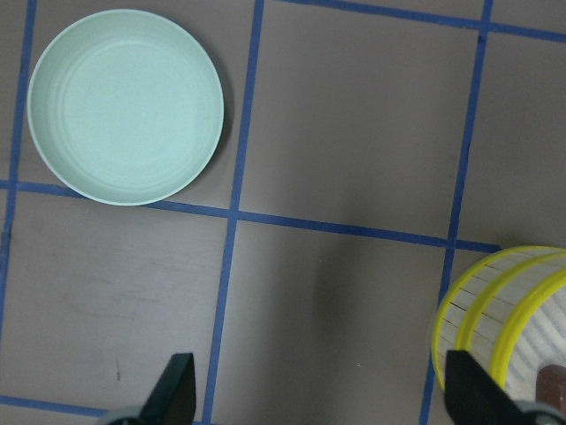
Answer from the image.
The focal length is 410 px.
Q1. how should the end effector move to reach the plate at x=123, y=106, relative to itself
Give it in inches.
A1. Left 7.4 inches / up 5.6 inches / forward 11.7 inches.

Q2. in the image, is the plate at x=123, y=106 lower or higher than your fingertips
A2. Higher.

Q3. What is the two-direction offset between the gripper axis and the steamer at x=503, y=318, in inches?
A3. Right 6.8 inches / down 2.0 inches.

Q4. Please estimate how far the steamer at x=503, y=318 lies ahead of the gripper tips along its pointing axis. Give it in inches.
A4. 7.1 inches.

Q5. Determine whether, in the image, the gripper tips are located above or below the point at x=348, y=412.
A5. Above.

